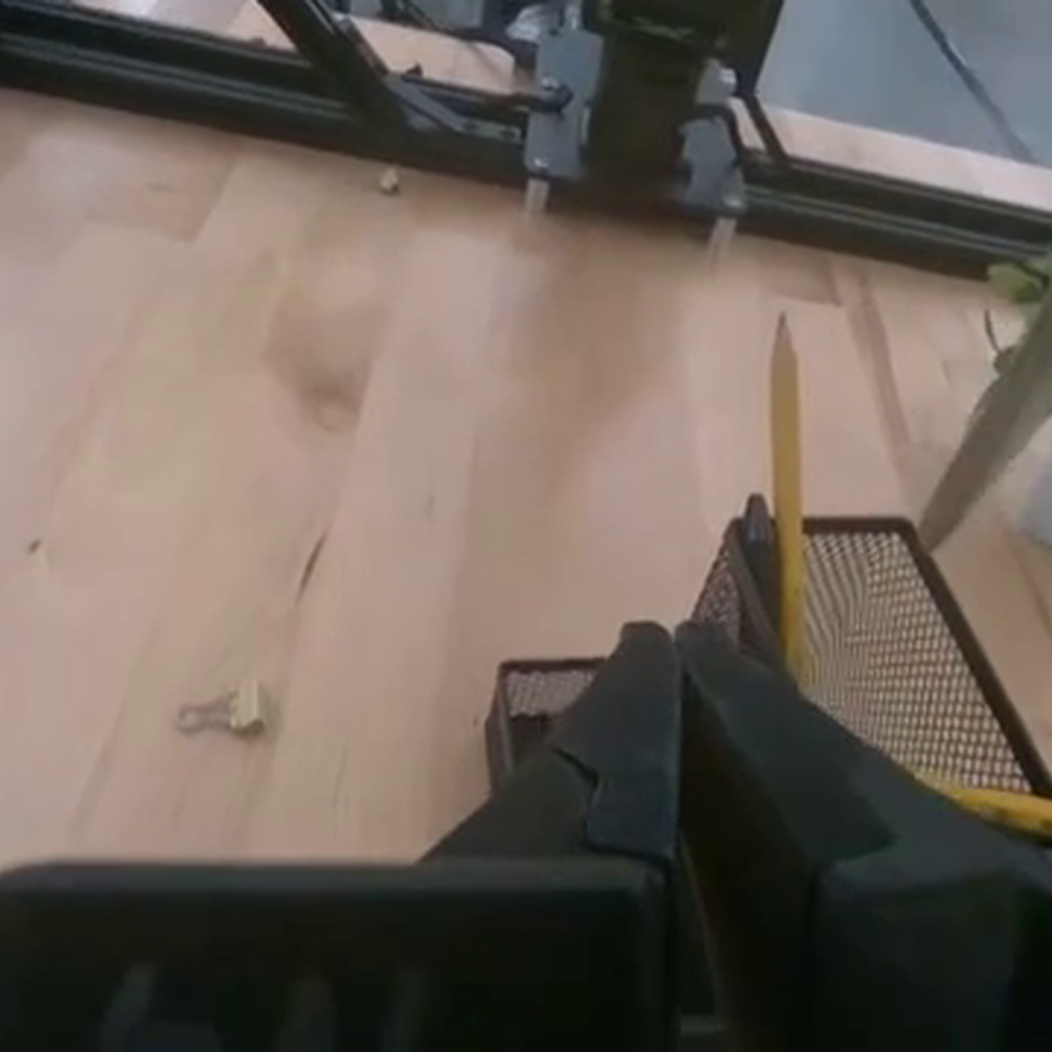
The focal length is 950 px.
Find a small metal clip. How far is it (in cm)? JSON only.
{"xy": [232, 711], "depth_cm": 28.1}
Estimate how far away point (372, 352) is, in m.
0.407
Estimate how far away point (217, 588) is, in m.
0.309
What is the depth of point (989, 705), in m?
0.207
